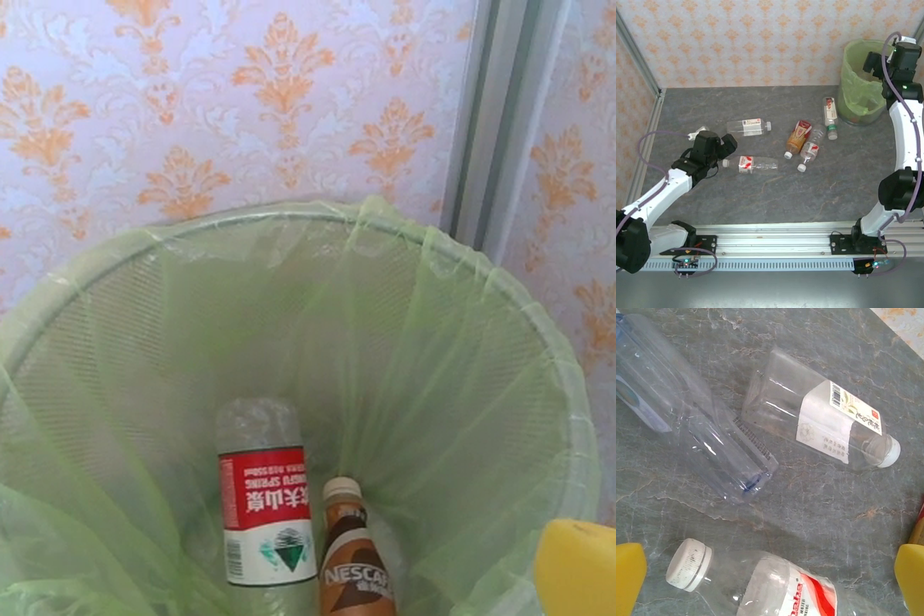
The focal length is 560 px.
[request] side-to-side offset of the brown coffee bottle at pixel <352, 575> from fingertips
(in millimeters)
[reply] right 66
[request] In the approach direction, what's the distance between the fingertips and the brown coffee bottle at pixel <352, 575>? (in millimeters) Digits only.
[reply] 209
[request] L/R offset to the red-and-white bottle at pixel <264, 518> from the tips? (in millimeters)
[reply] right 4
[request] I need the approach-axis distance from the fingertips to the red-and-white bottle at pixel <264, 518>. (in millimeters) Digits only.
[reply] 215
